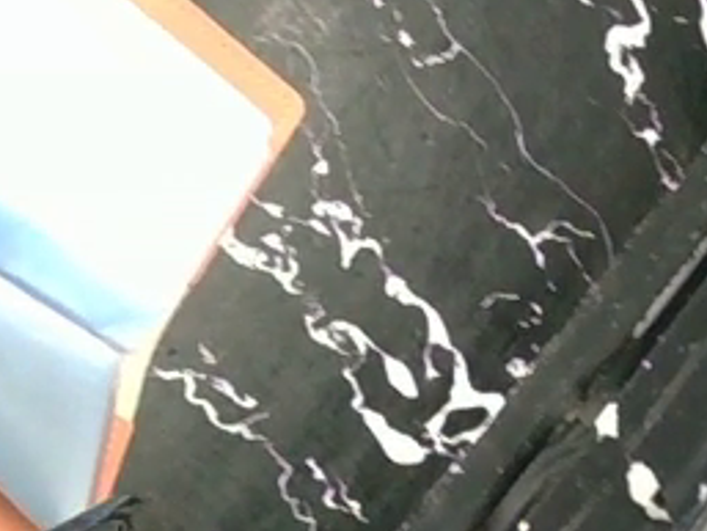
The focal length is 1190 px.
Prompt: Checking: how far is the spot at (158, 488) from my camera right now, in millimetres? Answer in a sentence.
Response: I'd say 319 mm.

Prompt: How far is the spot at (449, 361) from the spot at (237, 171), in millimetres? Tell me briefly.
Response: Straight line: 92 mm.

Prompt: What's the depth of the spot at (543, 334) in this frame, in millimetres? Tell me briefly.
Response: Approximately 377 mm.

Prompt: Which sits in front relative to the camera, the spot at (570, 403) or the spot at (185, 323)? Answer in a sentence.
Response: It looks like the spot at (185, 323) is nearer.

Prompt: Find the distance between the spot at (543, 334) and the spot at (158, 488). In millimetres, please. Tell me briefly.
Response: Around 131 mm.

